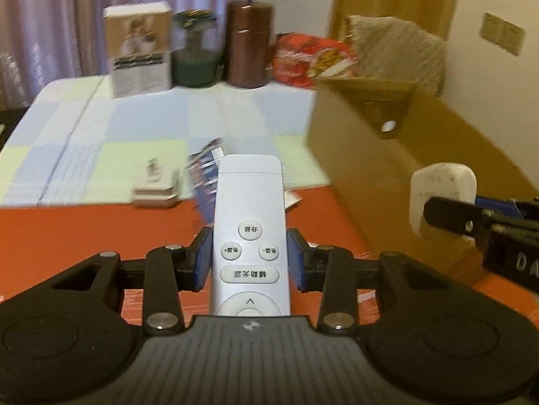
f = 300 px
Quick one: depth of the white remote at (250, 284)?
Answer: Approx. 12.9 cm.
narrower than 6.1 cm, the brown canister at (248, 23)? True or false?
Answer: False.
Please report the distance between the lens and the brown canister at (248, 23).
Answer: Approx. 60.6 cm.
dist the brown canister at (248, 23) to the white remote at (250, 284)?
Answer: Approx. 59.4 cm.
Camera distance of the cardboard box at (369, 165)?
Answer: Approx. 33.7 cm.
